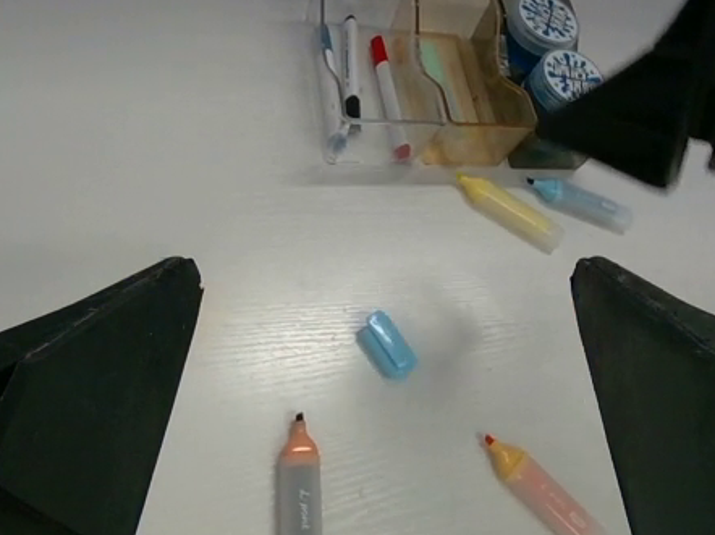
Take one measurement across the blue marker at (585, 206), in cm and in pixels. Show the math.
True size ≈ 10.2 cm
Endpoints: (528, 179), (628, 226)
Size in pixels = √((628 - 528)² + (226 - 179)²) = 110 px
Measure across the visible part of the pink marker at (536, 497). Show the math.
True size ≈ 2.5 cm
Endpoints: (526, 508), (553, 480)
Size in pixels = √((553 - 526)² + (508 - 480)²) = 39 px
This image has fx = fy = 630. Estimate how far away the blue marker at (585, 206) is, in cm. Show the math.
Depth = focal length × true size / size in pixels = 630 × 10.2 / 110 = 58.4 cm
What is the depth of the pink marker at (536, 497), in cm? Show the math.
Depth = focal length × true size / size in pixels = 630 × 2.5 / 39 = 40.4 cm
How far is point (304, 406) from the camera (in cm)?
39.7
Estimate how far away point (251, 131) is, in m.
0.485
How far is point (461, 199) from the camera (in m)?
0.521
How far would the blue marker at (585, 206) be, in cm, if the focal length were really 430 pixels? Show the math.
Depth = focal length × true size / size in pixels = 430 × 10.2 / 110 = 39.9 cm
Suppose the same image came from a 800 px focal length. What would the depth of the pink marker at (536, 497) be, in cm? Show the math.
Depth = focal length × true size / size in pixels = 800 × 2.5 / 39 = 51.3 cm
